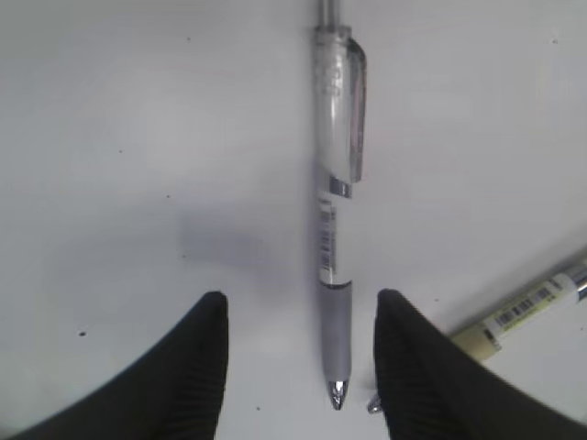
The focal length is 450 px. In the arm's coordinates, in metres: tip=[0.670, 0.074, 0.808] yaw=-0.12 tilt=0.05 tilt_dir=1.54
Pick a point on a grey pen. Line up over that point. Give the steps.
Grey pen: pixel (339, 59)
Where the gripper would land: (301, 257)
Error right in the picture ~ 0.010 m
Error up in the picture ~ 0.067 m
Picture right, in the arm's axes = (cos(yaw), sin(yaw)) = (cos(-0.12), sin(-0.12)) = (0.993, -0.120)
Picture up, in the arm's axes = (-sin(yaw), cos(yaw)) = (0.120, 0.993)
Move = error right * picture right + error up * picture up = 0.010 * (0.993, -0.120) + 0.067 * (0.120, 0.993) = (0.018, 0.065) m
Goal = tip + move = (0.670, 0.074) + (0.018, 0.065) = (0.688, 0.139) m
Distance to move = sqrt(0.018**2 + 0.065**2) = 0.067 m
Lined up already (within 0.02 m)? 0.067 >= 0.02, so no
